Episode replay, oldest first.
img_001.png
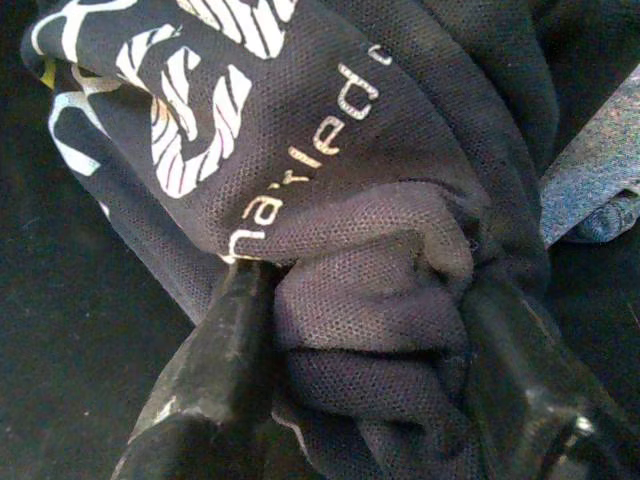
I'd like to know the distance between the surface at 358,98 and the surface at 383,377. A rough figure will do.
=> 5 centimeters
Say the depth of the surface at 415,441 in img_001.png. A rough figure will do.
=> 7 centimeters
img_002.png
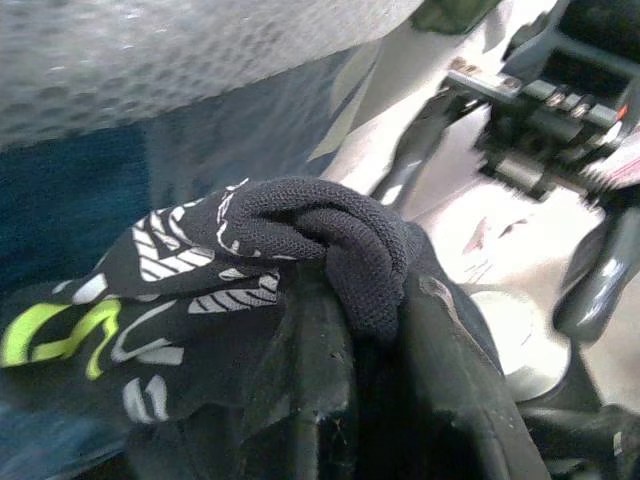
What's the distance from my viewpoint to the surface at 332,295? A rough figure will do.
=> 7 centimeters
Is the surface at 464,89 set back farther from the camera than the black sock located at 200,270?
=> Yes
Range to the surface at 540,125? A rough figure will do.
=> 16 centimeters
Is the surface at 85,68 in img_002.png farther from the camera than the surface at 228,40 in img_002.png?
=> No
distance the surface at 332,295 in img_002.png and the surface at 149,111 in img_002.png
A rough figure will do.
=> 11 centimeters
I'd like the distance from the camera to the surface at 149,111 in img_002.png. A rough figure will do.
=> 14 centimeters
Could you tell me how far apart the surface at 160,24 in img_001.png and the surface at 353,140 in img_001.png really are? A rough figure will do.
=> 4 centimeters
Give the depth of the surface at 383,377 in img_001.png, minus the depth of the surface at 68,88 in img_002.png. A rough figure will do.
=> -4 centimeters
